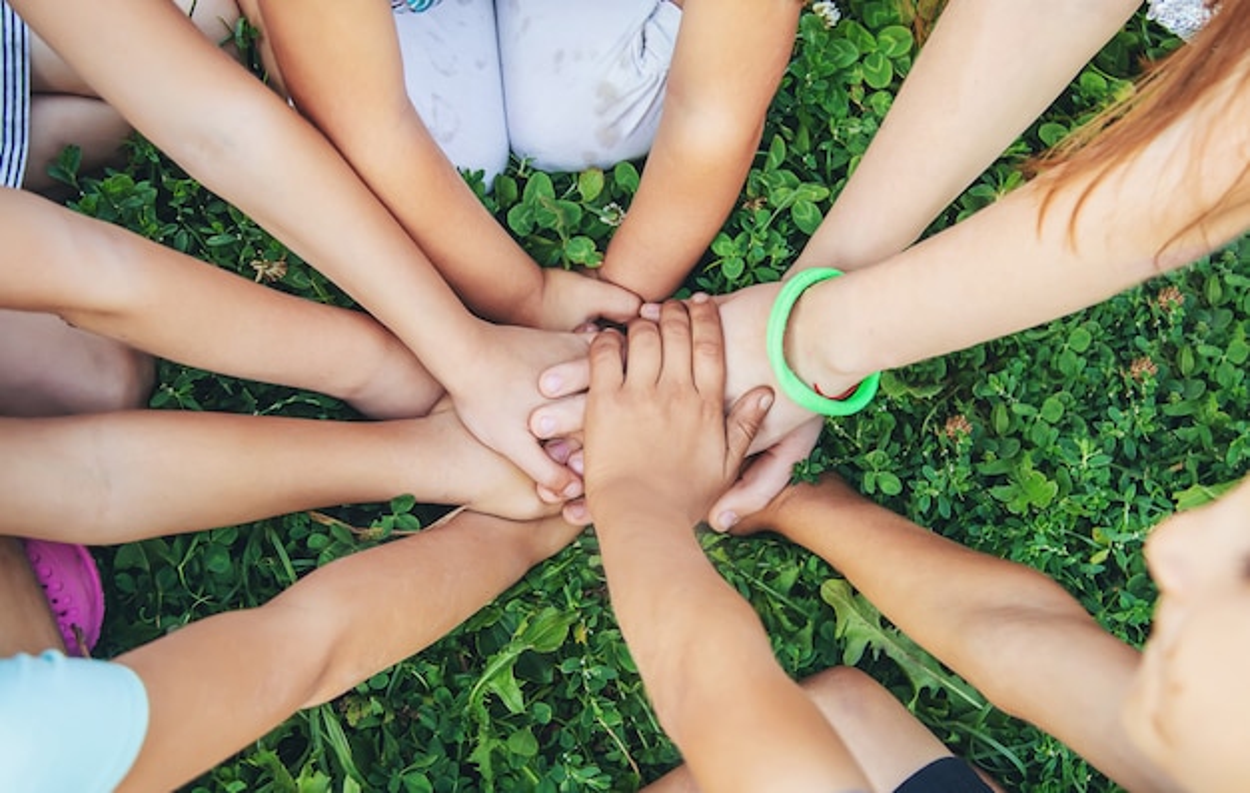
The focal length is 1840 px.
in the picture how much farther away point (891,450) is than point (1123,154)
Reply in plain English. Answer: My estimate is 23.6 centimeters.
Is the green silicone bracelet at pixel (785,368) out past 220 centimeters from the camera? Answer: no
What depth does the camera see the pink sandal at pixel (70,592) at? Reply in plain English. Answer: I'd say 88.2 centimeters.
Tell me the distance from the camera to point (861,350). Reply in plain English. Answer: Looks like 86.4 centimeters.
Give me the depth of point (204,64). Reply in plain English. Answer: Maybe 83.1 centimeters.
How far is the green silicone bracelet at pixel (785,368) located from the pink sandal at pixel (70,592)? Reply in plain English. Answer: It comes to 36.1 centimeters.
